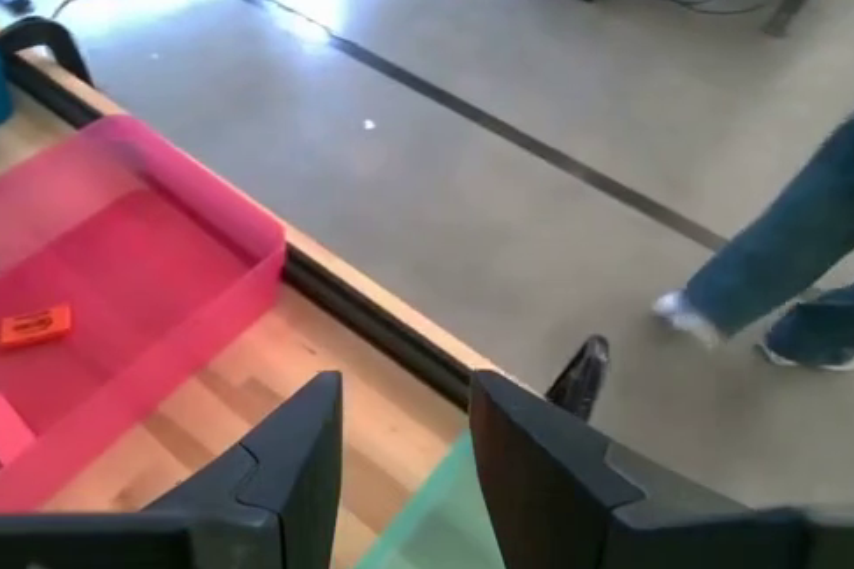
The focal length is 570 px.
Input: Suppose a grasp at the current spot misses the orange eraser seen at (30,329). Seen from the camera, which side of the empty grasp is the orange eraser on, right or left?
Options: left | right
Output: left
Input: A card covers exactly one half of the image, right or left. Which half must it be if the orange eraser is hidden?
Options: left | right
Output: left
